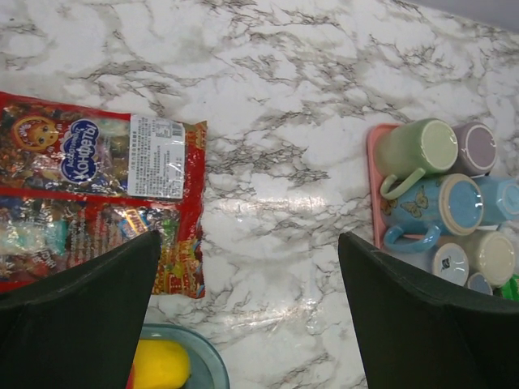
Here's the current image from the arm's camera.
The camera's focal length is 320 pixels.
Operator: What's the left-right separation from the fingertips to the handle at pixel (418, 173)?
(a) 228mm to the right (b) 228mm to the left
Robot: a
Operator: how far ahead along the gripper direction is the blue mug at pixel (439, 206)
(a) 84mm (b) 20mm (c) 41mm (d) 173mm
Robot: d
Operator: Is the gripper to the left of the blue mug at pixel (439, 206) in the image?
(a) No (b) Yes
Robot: b
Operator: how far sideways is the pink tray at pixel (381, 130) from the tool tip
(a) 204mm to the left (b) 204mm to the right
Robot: b
